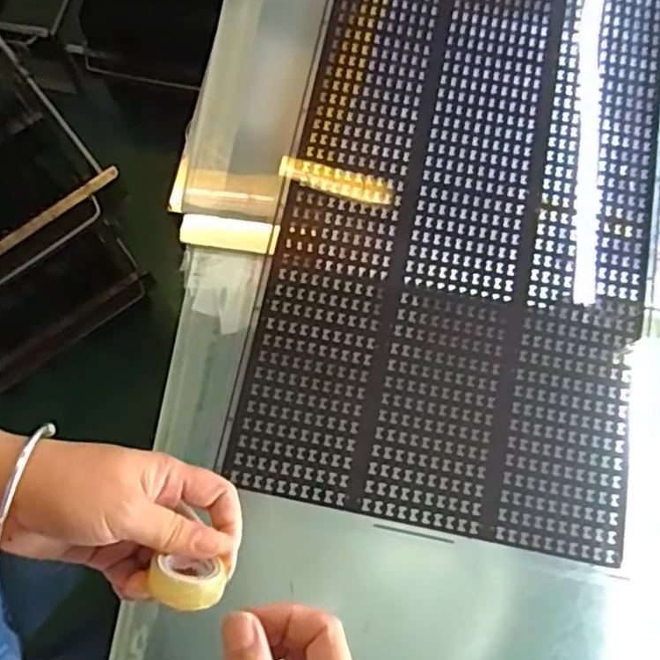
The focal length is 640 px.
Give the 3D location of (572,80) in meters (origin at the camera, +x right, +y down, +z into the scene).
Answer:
(0.234, -0.241, 0.614)

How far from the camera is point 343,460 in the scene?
1.726 ft

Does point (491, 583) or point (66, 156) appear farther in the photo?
point (66, 156)

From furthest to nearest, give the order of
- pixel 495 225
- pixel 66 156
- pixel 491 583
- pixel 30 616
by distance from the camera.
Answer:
1. pixel 66 156
2. pixel 30 616
3. pixel 495 225
4. pixel 491 583

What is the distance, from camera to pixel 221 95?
2.000 feet

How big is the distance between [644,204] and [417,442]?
30.3cm

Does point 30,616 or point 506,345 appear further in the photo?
point 30,616

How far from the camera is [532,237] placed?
0.57 meters

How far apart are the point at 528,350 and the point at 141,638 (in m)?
0.39

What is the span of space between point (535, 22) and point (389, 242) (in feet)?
0.90

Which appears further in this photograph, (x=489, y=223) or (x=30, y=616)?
(x=30, y=616)

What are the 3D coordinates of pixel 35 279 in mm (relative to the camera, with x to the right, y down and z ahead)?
(-446, -77, 962)

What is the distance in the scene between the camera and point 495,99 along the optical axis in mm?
604

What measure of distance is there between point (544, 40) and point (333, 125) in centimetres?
22.6

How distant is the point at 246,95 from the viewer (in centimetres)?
60.6

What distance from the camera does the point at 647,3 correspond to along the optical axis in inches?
24.91

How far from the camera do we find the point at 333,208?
57.2cm

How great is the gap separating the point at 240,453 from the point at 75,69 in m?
1.02

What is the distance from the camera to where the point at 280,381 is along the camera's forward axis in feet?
1.78

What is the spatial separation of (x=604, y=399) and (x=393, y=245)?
0.22 meters

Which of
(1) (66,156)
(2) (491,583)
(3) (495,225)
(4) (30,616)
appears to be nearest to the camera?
(2) (491,583)

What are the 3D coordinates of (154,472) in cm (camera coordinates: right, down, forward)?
(-9.6, 7.7, 34.6)

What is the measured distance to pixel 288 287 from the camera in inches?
21.97
